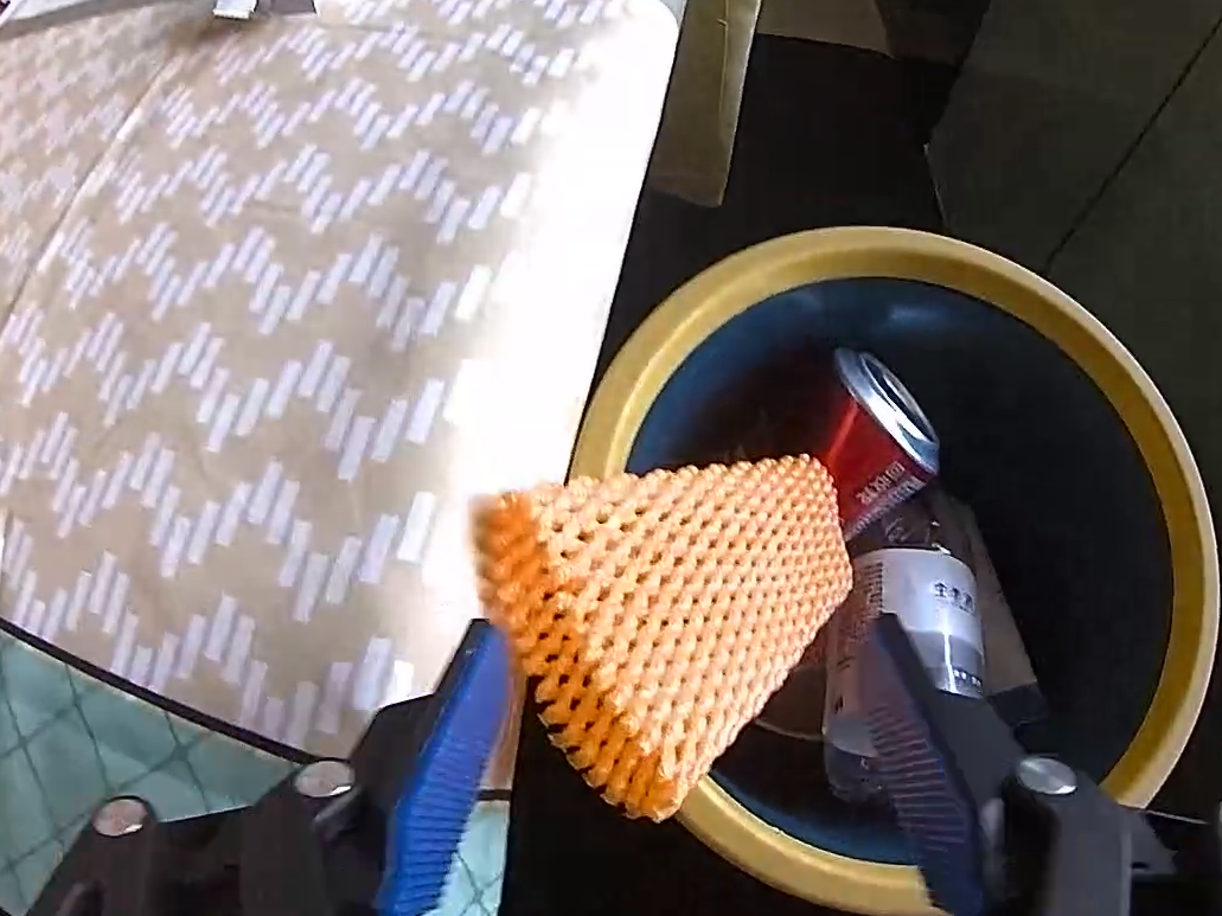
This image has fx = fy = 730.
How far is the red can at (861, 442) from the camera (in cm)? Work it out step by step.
Real span ≈ 5.4 cm
Edges: (823, 385), (902, 503)
Apparent span = √((902 − 823)² + (503 − 385)²) = 142 px
Distance = focal length × real span ÷ apparent span = 730 × 5.4 ÷ 142 = 27.8 cm
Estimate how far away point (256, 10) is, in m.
0.212
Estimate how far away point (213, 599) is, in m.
0.146
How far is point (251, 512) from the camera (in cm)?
15.4
